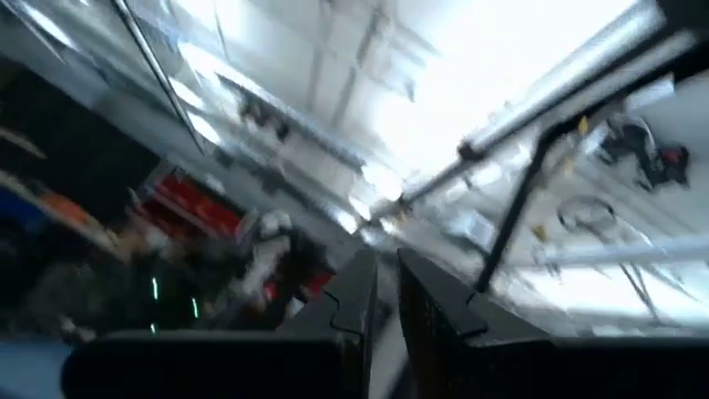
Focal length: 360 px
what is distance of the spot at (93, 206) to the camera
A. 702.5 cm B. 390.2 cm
B. 390.2 cm
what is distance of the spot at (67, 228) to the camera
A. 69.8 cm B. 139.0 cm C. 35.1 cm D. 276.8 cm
D. 276.8 cm
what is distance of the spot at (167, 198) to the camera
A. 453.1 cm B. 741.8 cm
A. 453.1 cm
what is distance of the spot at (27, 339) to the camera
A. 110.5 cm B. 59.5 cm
B. 59.5 cm
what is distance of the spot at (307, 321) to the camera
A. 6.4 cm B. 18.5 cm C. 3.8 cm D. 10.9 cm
A. 6.4 cm
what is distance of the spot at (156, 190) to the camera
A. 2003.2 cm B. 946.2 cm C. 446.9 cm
C. 446.9 cm
